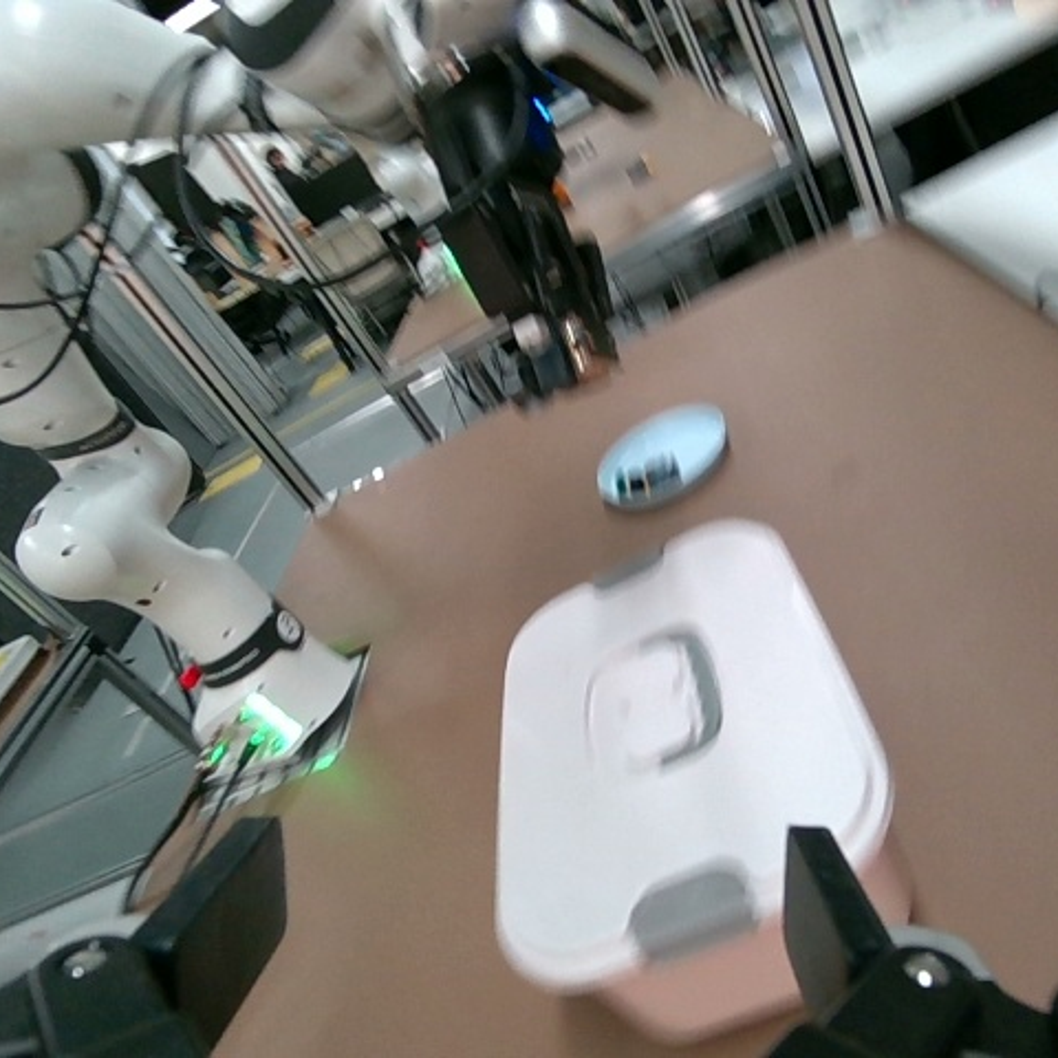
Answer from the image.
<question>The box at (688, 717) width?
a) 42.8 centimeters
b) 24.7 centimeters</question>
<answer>b)</answer>
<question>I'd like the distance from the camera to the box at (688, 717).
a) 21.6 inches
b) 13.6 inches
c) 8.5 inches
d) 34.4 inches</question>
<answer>a)</answer>
